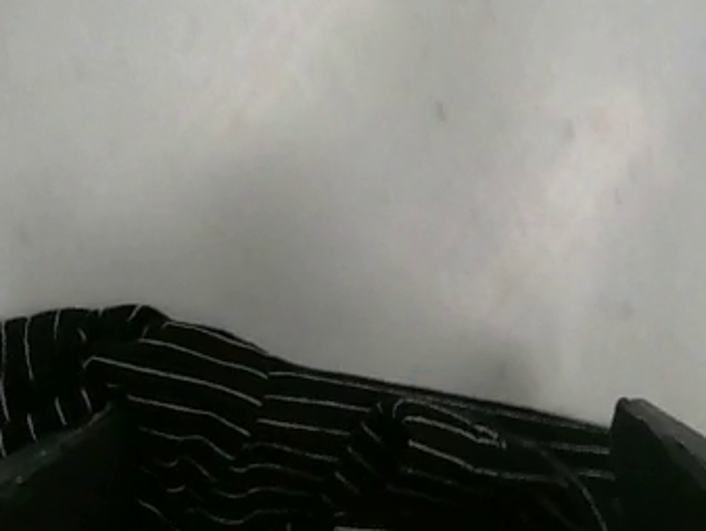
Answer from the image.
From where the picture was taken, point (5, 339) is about 14.7cm away.
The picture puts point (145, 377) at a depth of 14.9cm.
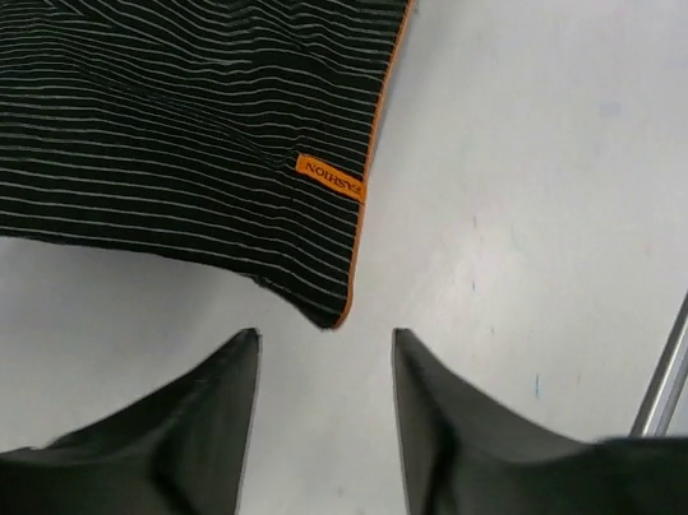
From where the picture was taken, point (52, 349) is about 31.3cm away.
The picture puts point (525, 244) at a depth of 38.7cm.
